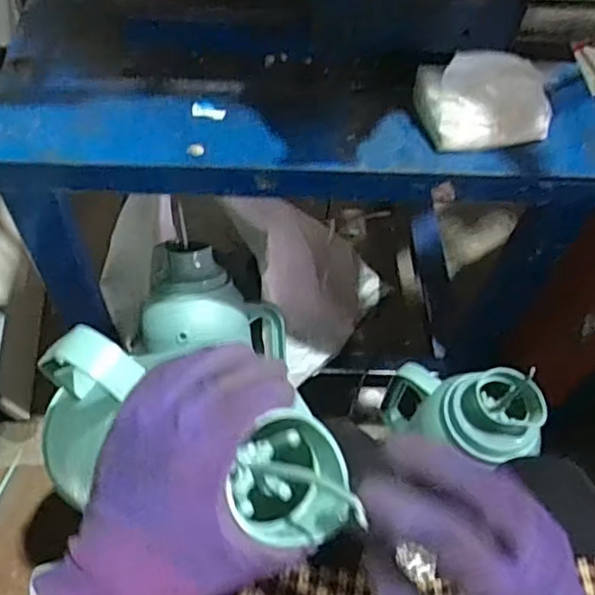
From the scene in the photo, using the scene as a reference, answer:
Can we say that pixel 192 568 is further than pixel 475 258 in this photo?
No

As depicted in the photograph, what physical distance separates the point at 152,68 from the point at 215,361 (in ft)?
1.54

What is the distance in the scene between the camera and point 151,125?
627 millimetres

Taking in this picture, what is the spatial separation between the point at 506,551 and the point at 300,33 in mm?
561

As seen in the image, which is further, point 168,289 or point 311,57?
point 168,289

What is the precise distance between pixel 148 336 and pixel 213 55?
0.36 meters

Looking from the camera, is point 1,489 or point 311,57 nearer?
point 311,57

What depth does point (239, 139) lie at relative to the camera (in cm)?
62.2

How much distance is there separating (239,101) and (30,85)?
0.726ft

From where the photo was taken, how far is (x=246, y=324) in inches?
32.88

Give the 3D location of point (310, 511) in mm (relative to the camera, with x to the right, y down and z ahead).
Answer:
(7, 121, 341)

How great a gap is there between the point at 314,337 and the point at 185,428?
2.054ft

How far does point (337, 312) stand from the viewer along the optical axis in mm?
1023

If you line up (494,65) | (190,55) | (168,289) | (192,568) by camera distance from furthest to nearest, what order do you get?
1. (168,289)
2. (190,55)
3. (494,65)
4. (192,568)

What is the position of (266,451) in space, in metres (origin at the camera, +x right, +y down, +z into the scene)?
(-0.019, 0.092, 0.360)

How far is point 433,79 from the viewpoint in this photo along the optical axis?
62.0cm

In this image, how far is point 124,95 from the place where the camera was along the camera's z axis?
25.50 inches

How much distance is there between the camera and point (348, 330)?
3.351ft

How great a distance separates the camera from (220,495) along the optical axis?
0.983 feet

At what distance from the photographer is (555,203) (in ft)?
2.21

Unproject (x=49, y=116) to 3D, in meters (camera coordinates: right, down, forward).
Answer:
(-0.254, -0.185, 0.620)

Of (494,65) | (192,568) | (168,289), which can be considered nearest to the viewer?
(192,568)

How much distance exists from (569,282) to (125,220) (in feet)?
2.35
